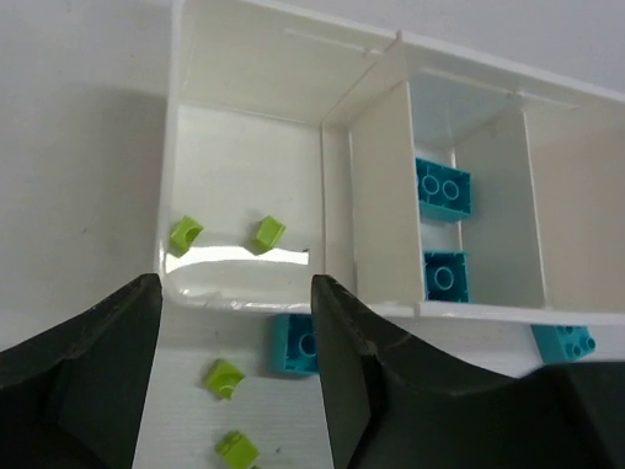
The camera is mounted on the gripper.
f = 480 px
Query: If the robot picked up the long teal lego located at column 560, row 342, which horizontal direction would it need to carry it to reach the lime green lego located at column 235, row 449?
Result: left
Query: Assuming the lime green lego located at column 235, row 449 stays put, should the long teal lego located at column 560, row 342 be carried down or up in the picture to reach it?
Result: down
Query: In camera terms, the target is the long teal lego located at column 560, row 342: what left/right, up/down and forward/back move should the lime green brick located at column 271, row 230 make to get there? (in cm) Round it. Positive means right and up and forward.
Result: 20, -8, 5
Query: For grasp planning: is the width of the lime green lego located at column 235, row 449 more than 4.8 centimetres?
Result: no
